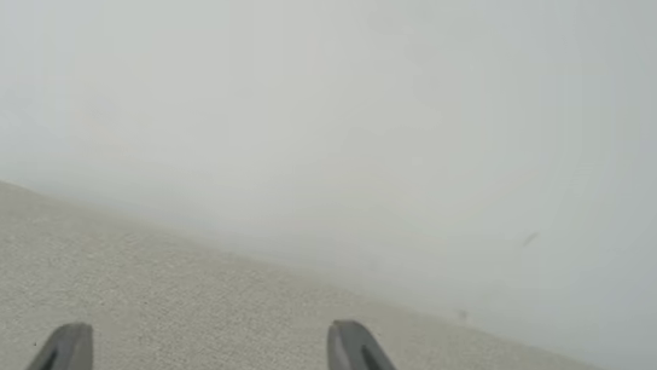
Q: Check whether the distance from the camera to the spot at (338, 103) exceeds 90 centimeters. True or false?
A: False
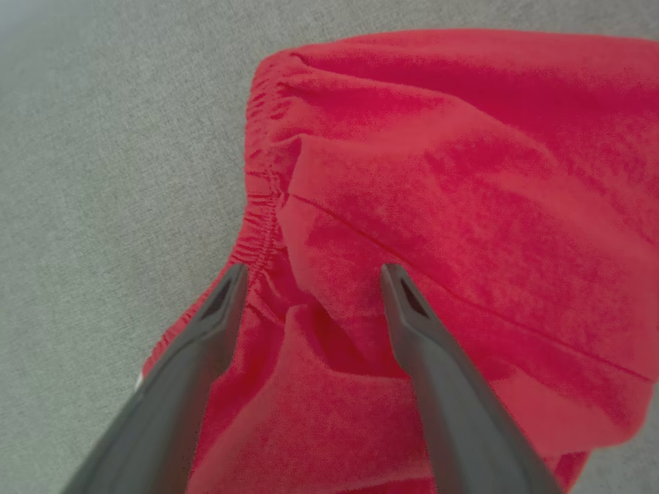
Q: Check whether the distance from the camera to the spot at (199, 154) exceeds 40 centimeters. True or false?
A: False
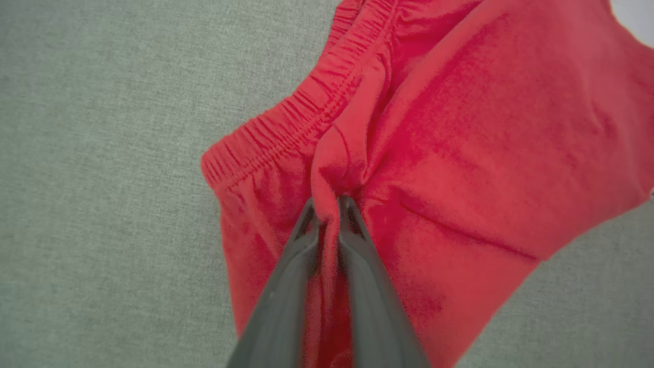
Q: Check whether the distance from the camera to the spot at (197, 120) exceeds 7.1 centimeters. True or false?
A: True
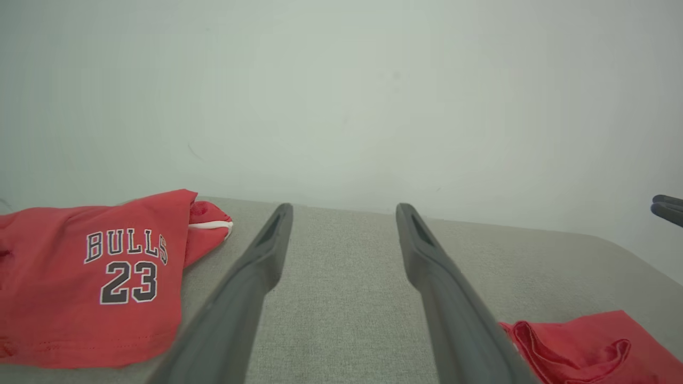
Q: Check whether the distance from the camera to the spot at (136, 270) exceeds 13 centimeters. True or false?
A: True
